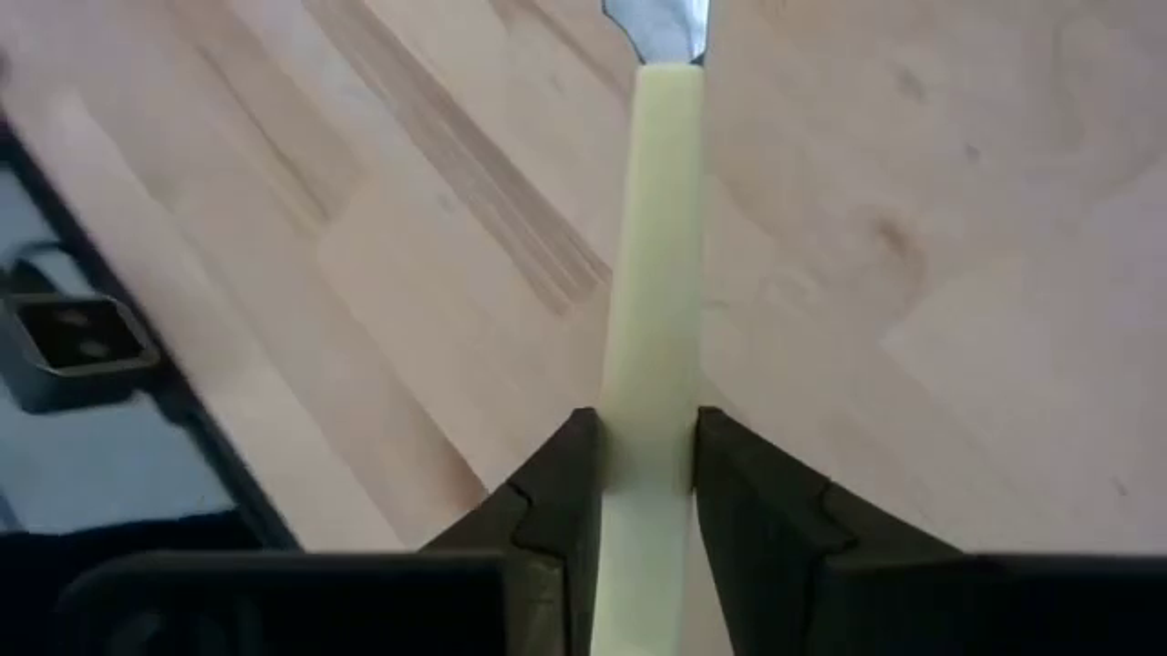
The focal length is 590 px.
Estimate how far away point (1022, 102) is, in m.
0.169
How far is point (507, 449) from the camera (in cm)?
22.6
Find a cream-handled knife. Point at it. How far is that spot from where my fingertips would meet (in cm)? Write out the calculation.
Where the fingertips would meet: pixel (642, 432), depth ≈ 10.9 cm
Cream-handled knife: pixel (653, 319), depth ≈ 9.4 cm
Ahead = object depth − fingertip depth = 9.4 − 10.9 = -1.5 cm
Right of the fingertips ≈ 0.0 cm
Down from the fingertips ≈ -2.0 cm
Total distance = √(ahead² + right² + down²) = √((-1.5)² + 0.0² + (-2.0)²) = 2.5 cm
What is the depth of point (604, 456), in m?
0.096
